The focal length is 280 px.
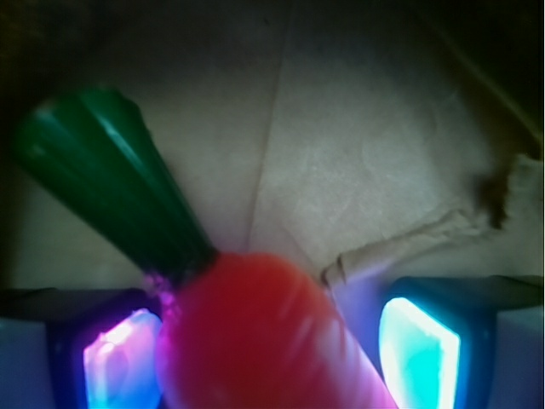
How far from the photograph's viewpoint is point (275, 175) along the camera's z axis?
7.6 centimetres

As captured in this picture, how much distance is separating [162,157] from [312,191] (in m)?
0.041

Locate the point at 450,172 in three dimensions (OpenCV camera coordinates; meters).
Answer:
(0.052, -0.010, 0.074)

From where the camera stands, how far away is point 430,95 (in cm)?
7.2

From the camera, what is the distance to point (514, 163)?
7.2cm

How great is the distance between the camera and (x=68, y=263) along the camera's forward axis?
71 millimetres

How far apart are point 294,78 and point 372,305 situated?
0.205ft

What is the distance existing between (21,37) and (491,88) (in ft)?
0.405

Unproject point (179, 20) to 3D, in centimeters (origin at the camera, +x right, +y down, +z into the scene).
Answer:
(-2.0, -4.8, 6.9)

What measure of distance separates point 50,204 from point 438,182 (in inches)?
4.07

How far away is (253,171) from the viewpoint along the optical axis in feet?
0.249

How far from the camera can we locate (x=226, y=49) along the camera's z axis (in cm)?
7.2

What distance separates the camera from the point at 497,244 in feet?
0.242

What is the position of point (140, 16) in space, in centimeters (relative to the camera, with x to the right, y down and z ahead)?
(-3.0, -4.9, 6.7)

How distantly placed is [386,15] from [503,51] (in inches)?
1.33

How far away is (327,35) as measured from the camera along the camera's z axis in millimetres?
72

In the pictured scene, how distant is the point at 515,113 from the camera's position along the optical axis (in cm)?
7.1

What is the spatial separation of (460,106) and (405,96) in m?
0.016
